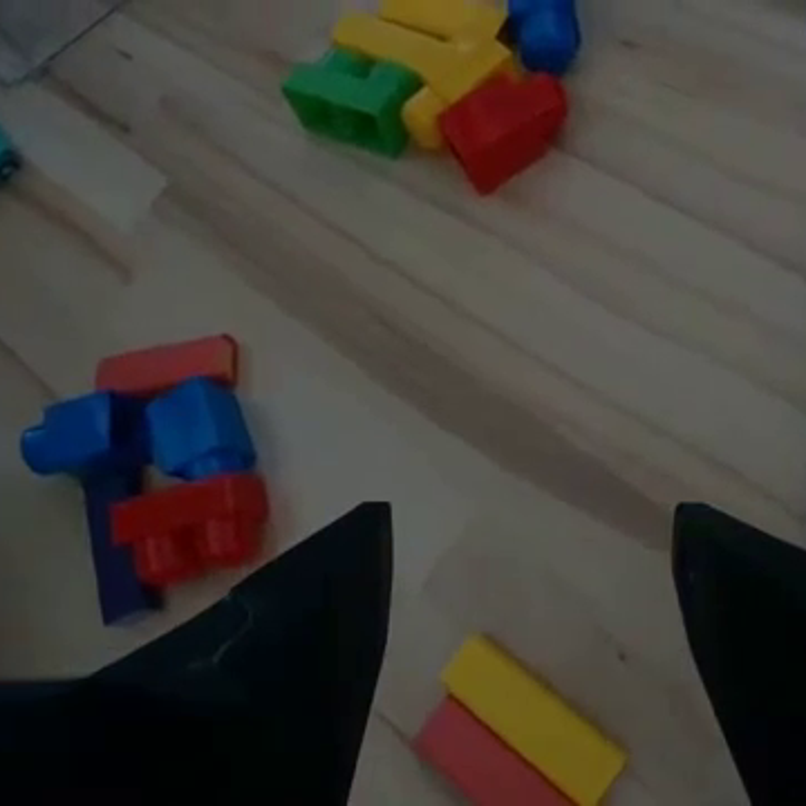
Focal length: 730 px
Prompt: If the gripper has to get closer to the red block at (x=500, y=126), which way should it move vertically in the image, down or up?
Response: Up

Prompt: Would the fingertips move past the red block at (x=500, y=126) with the gripper advancing 380 millimetres?
Response: Yes

